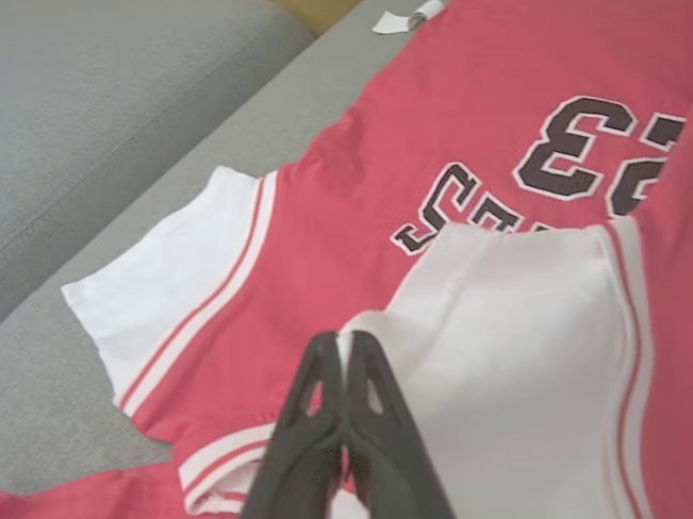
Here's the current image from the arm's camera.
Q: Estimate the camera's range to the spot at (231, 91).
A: approximately 58.5 centimetres
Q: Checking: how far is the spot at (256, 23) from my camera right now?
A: approximately 63.0 centimetres
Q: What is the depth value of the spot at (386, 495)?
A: approximately 6.8 centimetres
